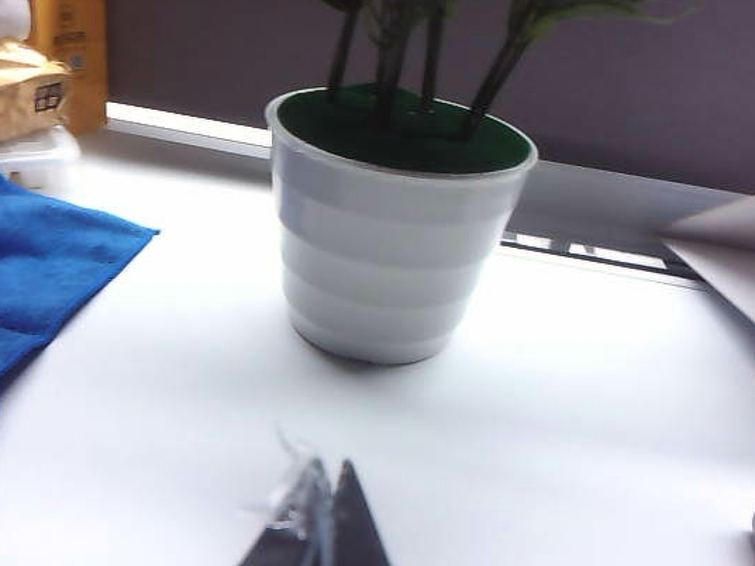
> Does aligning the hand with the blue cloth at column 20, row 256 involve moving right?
Nope
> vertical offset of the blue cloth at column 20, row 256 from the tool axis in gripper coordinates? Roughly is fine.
Down: 14 cm
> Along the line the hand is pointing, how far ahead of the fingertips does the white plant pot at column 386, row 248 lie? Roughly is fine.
~22 cm
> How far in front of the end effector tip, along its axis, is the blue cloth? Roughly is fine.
~29 cm
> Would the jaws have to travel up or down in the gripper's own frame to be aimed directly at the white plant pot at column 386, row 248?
Down
